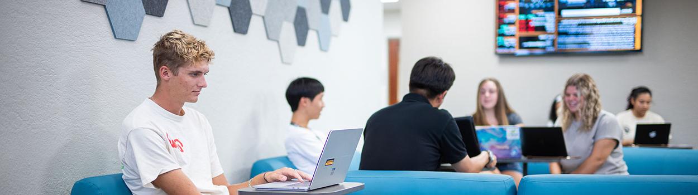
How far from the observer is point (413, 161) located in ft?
9.39

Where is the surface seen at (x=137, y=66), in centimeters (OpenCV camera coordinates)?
(-83, -12, 251)

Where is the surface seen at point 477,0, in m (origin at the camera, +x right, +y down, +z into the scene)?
(1.22, -0.92, 6.09)

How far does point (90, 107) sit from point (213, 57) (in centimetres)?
47

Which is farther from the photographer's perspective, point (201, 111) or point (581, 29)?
point (581, 29)

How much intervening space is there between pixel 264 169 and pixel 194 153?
97 cm

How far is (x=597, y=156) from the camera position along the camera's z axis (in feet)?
12.4

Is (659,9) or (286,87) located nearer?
(286,87)

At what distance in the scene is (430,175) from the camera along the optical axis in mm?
2670

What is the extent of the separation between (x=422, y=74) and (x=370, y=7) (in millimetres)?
2183

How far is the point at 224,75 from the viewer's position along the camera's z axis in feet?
10.4

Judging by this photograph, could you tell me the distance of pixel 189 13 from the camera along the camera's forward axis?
112 inches

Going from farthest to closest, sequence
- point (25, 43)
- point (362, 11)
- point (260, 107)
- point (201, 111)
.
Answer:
point (362, 11), point (260, 107), point (201, 111), point (25, 43)

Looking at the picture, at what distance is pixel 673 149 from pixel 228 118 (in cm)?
313

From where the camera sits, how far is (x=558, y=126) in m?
3.71

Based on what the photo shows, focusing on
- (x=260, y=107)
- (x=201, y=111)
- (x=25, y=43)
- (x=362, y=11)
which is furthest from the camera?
(x=362, y=11)

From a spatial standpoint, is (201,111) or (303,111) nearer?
(201,111)

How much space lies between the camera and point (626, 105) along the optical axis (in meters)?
5.82

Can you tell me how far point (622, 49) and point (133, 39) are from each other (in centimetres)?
453

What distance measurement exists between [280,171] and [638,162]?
310 cm

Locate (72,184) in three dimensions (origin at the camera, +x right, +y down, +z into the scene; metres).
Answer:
(-0.97, 0.30, 2.25)

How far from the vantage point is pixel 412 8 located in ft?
20.6

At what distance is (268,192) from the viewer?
6.74 ft
